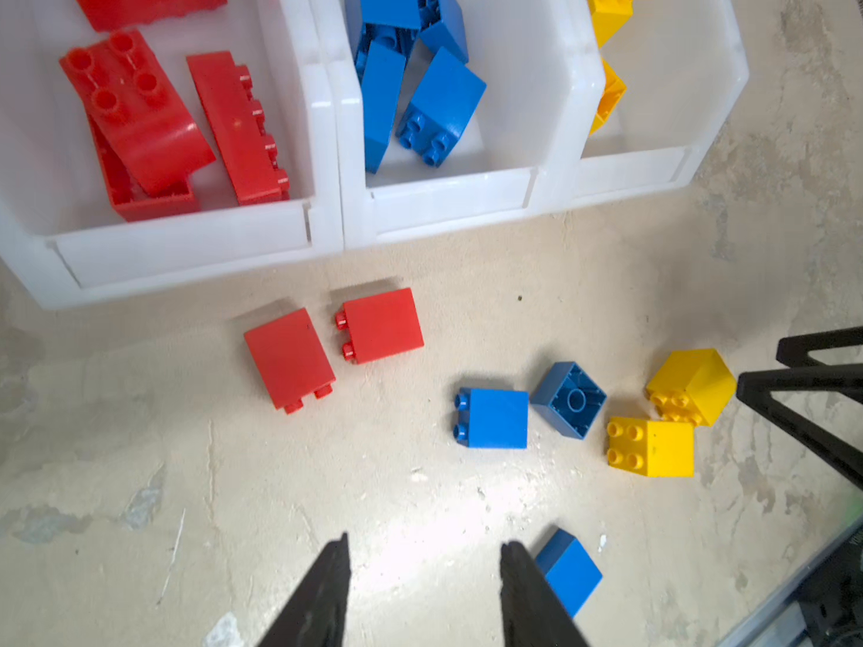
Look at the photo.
<question>If the yellow brick at pixel [652, 446] were pushed sideways toward the image's middle, would it go right or left?</question>
<answer>left</answer>
<question>Relative to the blue brick at pixel [566, 399], is the camera's pointing error a rightward one?</question>
<answer>no</answer>
<question>If air were blown at the small yellow lego at pixel [691, 389] from the photo's middle outward, which way would the small yellow lego at pixel [691, 389] be pushed, right or left?</question>
<answer>right</answer>
<question>If someone accidentally deleted half the image and the blue brick at pixel [566, 399] vanished, which half went, left or right?</question>
<answer>right</answer>
